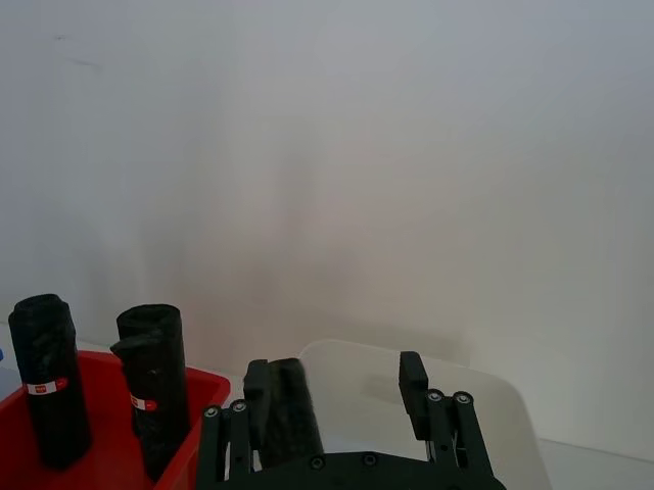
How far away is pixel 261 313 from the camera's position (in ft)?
1.547

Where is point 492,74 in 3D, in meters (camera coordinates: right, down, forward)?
(0.139, -0.144, 0.334)

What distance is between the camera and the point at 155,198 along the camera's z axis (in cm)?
45.0

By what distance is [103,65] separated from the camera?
411 mm

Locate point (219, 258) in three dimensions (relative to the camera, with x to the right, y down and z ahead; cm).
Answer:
(-12.1, 1.5, 45.9)

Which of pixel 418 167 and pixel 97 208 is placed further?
pixel 97 208

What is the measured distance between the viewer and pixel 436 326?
42.5 centimetres

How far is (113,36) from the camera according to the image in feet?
1.307

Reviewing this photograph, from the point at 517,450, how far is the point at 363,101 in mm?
319

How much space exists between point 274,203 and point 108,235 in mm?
217

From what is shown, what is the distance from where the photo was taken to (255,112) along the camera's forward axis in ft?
1.288

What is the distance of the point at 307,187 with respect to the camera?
1.333 feet

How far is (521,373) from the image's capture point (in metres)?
0.420

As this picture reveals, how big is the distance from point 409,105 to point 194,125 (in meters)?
0.215

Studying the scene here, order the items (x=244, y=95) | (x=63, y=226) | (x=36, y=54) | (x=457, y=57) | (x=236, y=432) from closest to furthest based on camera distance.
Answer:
(x=236, y=432) → (x=457, y=57) → (x=244, y=95) → (x=36, y=54) → (x=63, y=226)

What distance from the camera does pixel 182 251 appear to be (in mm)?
466

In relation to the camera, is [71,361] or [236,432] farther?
[71,361]

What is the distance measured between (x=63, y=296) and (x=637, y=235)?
0.649 metres

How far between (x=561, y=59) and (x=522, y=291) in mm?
207

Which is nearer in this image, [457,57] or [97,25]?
[457,57]

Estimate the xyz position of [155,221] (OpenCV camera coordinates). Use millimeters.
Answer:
(-195, -28, 460)

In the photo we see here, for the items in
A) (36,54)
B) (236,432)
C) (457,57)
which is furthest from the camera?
(36,54)

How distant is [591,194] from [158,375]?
392 millimetres
